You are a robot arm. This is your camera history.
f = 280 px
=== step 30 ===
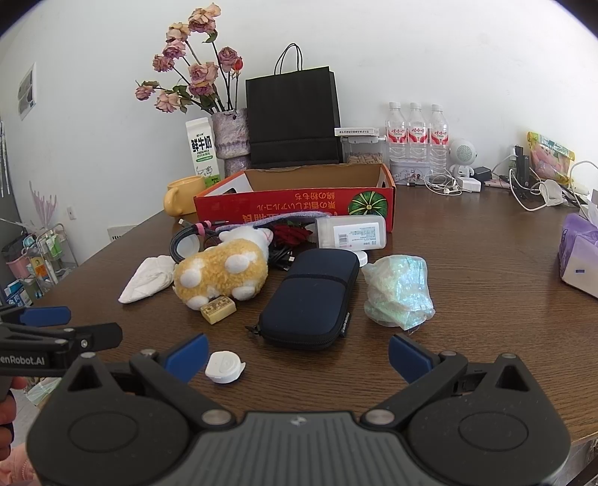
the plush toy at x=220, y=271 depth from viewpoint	10.6 inches
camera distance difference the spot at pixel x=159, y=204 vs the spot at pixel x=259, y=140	13.2 inches
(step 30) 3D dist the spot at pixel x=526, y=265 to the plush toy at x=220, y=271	15.5 inches
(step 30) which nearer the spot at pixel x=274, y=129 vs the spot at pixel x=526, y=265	The spot at pixel x=526, y=265
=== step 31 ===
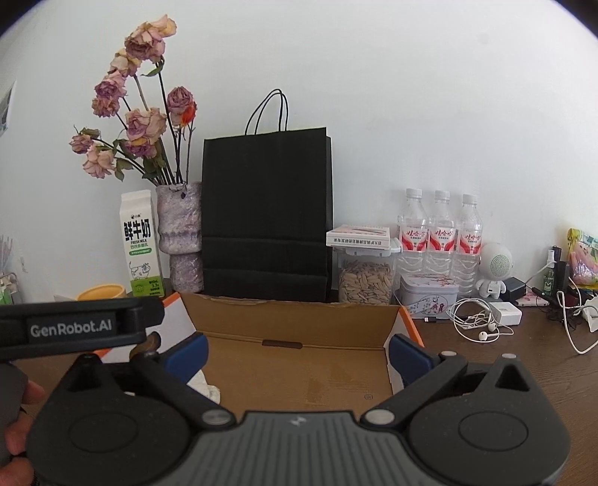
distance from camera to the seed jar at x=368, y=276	19.1 inches
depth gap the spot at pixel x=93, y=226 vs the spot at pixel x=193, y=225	8.1 inches
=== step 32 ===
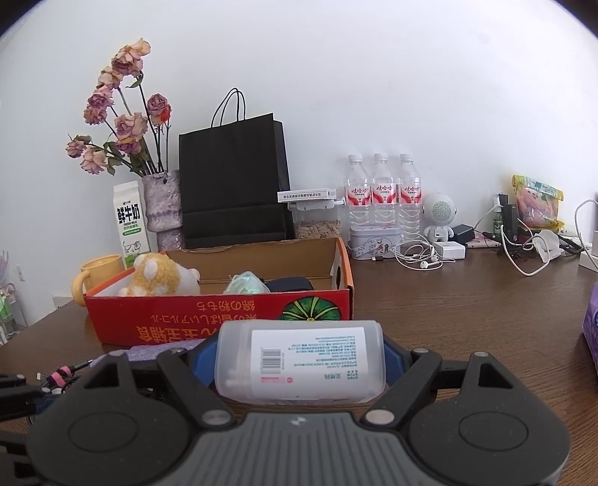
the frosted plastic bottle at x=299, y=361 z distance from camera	4.1 inches
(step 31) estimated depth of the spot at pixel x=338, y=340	15.0 inches
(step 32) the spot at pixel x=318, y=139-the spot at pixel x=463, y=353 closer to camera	The spot at pixel x=463, y=353
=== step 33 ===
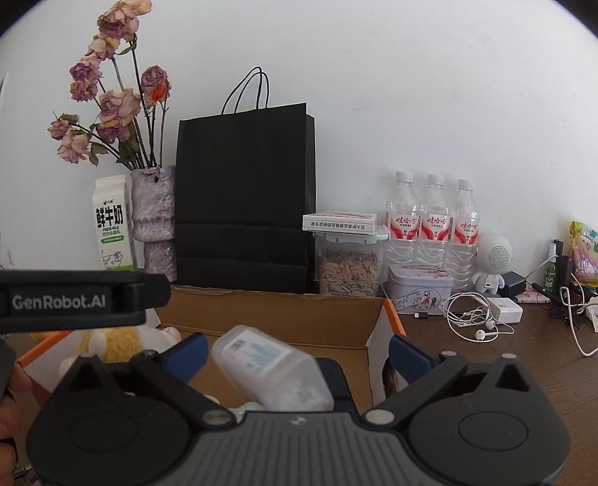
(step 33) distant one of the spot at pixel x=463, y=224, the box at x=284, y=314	The spot at pixel x=463, y=224
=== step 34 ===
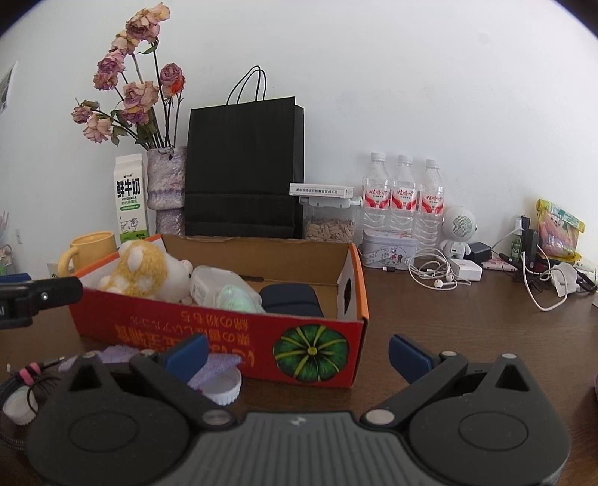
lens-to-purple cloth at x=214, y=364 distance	7.5 inches
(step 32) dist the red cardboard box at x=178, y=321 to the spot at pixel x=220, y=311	2.1 inches
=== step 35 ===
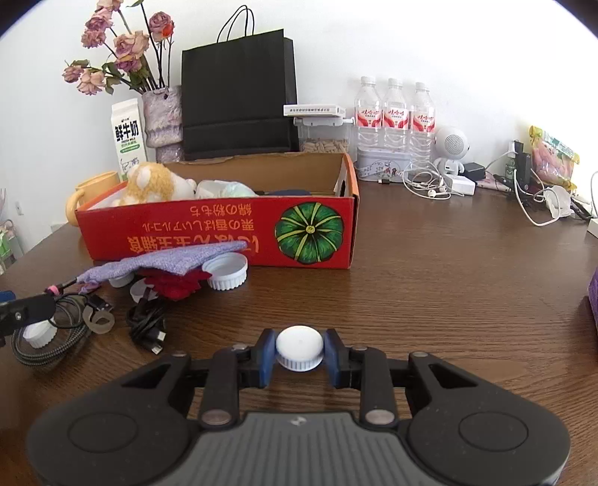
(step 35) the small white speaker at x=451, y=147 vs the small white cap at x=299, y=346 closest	The small white cap
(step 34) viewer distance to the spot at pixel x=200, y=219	23.4 inches
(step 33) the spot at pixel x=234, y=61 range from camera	18.7 inches
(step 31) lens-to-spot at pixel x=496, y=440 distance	1.5 inches
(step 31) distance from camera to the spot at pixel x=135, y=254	20.3 inches
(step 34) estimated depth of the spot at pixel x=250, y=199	21.9 inches
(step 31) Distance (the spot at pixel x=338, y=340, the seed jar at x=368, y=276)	6.0 inches
